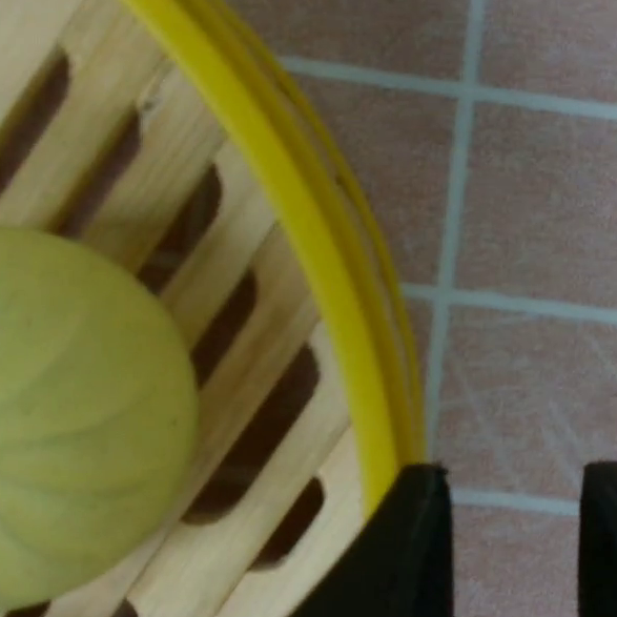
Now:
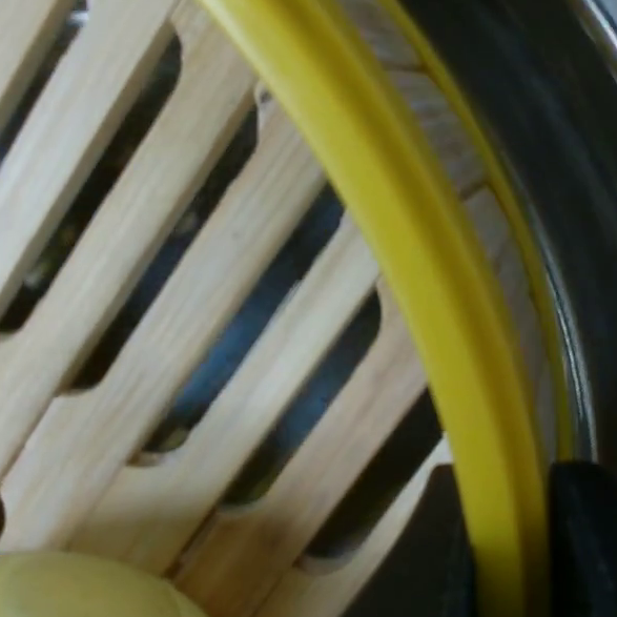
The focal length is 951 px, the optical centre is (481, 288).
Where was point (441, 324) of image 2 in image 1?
moved
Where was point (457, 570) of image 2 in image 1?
on the gripper
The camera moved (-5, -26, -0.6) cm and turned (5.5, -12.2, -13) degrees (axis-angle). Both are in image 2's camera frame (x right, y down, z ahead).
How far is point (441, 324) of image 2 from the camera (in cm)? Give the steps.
In image 1: it moved, so can't triangulate
Estimated depth ≈ 8.8 cm
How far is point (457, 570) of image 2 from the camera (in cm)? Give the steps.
In image 1: it moves with the camera, so can't triangulate
Estimated depth ≈ 8.9 cm
